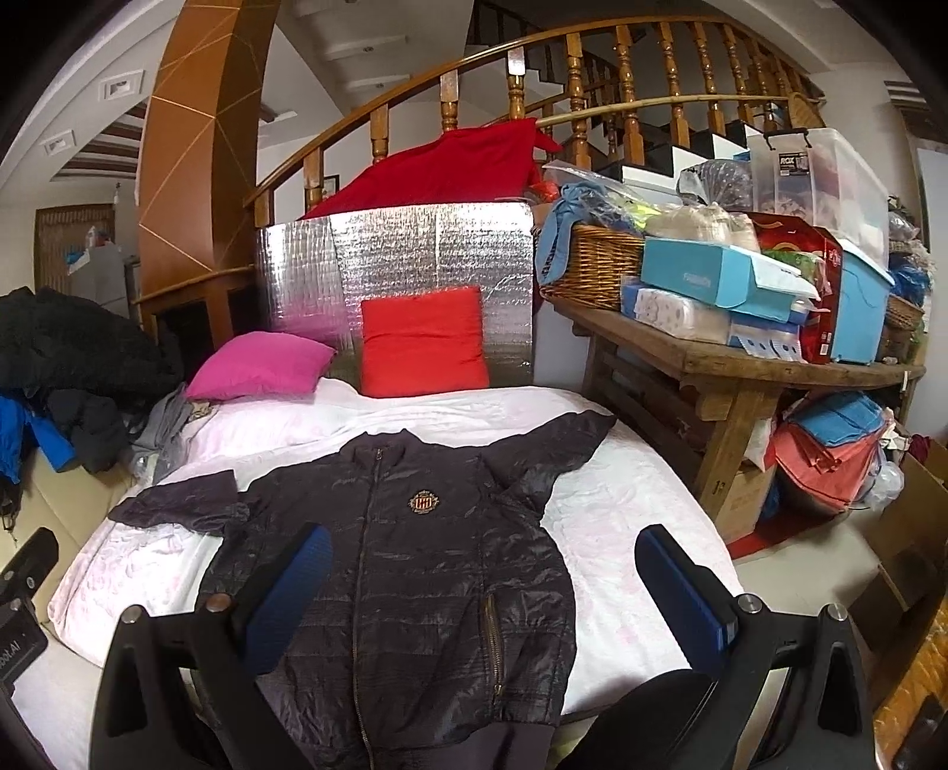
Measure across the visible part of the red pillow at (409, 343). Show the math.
Real size ≈ 39.1 cm
Edge pixels: (363, 349), (482, 336)
Size in pixels = sqrt((482 - 363)^2 + (349 - 336)^2) = 120 px
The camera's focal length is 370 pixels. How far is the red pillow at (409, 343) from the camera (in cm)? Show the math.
Depth = focal length * real size / size in pixels = 370 * 39.1 / 120 = 120.6 cm
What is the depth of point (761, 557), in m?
0.907
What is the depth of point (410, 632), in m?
0.352
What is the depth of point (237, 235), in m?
0.978
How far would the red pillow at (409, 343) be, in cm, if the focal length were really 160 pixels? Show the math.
Depth = focal length * real size / size in pixels = 160 * 39.1 / 120 = 52.1 cm
